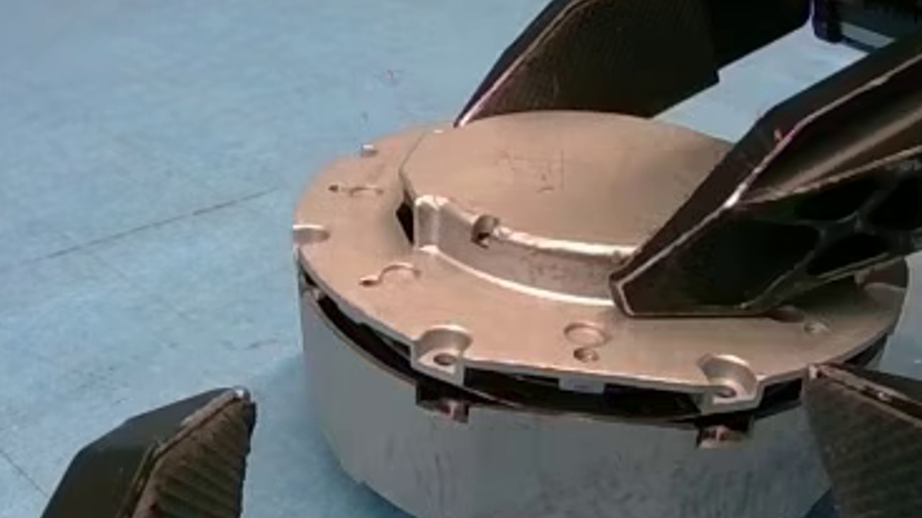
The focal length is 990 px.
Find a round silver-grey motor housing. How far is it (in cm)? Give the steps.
Pixel: (487, 389)
Opposite edges: (301, 327), (882, 344)
Apparent span = sqrt((882 - 301)^2 + (344 - 327)^2) = 581 px
Physical span: about 7.8 cm
Distance from the camera = focal length * physical span / apparent span = 990 * 7.8 / 581 = 13.3 cm
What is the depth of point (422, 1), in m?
0.368
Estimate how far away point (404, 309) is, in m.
0.129
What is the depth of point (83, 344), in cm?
18.9
